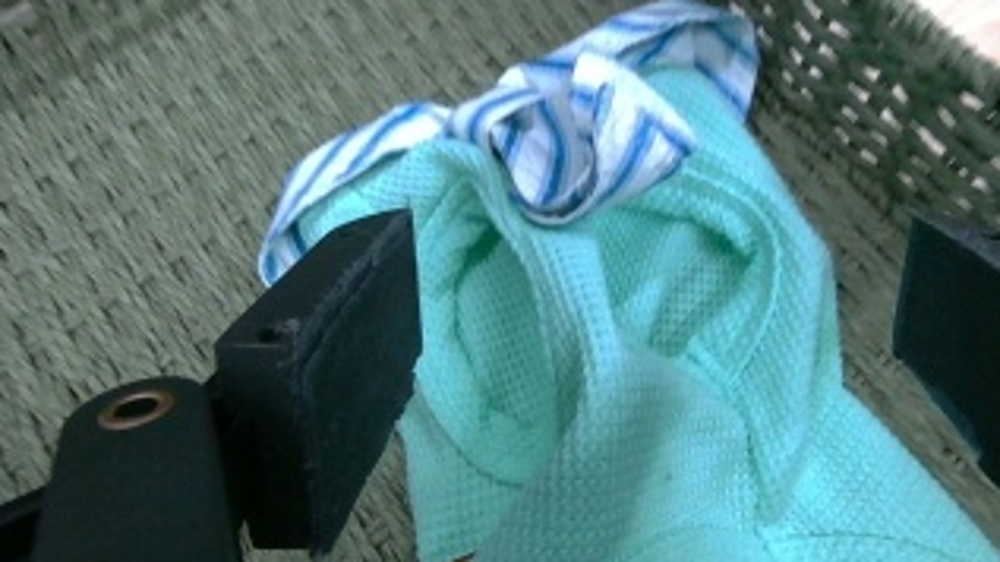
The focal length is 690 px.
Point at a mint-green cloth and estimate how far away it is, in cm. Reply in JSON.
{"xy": [641, 383], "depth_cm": 14.9}
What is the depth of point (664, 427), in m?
0.15
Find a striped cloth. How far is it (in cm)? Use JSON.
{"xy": [594, 121], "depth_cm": 15.3}
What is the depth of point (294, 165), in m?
0.21
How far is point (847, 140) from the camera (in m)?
0.20
